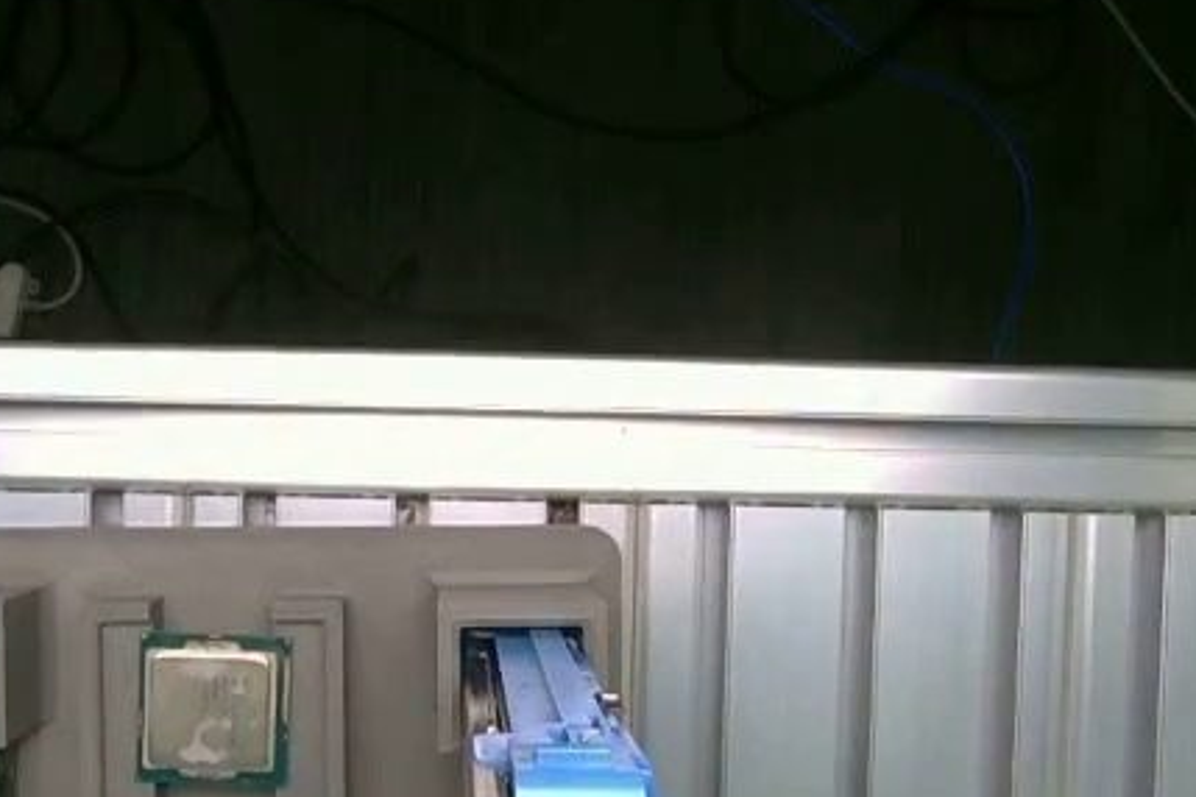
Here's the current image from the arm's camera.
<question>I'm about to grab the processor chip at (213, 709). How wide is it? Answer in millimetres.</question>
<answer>Just about 35 millimetres.</answer>
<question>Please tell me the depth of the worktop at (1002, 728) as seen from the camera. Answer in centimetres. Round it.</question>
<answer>About 29 centimetres from the camera.</answer>
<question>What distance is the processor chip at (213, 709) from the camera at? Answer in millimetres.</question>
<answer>It's about 267 millimetres away.</answer>
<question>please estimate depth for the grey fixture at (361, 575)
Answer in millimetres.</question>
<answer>The grey fixture at (361, 575) sits about 279 millimetres away.</answer>
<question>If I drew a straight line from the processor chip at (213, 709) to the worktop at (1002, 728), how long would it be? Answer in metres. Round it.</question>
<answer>That's roughly 0.21 metres.</answer>
